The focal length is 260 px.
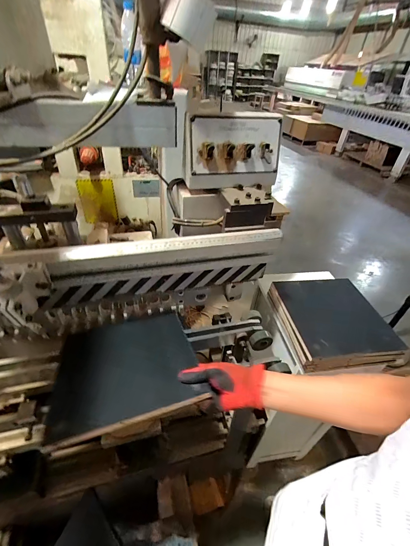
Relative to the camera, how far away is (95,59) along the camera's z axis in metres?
1.244

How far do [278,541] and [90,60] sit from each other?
1762 mm

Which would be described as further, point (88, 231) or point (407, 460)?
point (88, 231)

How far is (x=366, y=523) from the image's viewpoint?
263 millimetres

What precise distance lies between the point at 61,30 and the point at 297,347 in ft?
5.058

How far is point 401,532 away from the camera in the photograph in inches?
8.70

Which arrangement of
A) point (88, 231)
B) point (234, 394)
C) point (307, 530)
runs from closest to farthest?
point (307, 530)
point (234, 394)
point (88, 231)

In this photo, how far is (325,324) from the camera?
0.725m

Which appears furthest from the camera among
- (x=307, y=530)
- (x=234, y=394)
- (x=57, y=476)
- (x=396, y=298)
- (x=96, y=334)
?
(x=396, y=298)

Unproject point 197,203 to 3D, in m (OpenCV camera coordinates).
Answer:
(-0.018, -0.174, 0.658)

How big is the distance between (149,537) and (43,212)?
39.51 inches

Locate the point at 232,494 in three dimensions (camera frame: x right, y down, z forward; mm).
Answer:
(120, 965, 1142)

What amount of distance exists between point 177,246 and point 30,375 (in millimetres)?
418

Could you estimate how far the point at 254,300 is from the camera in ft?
3.665

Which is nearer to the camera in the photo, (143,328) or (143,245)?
(143,245)

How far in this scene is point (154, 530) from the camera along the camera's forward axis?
2.642 ft

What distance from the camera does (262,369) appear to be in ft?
1.601

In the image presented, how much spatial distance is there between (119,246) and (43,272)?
14.8cm

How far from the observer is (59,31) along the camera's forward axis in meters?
1.112

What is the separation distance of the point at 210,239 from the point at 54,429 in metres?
0.440

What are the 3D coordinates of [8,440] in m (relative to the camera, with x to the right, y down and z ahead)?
(-0.431, 0.367, 0.576)

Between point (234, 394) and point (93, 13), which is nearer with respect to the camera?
point (234, 394)

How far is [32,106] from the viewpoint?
1.618ft
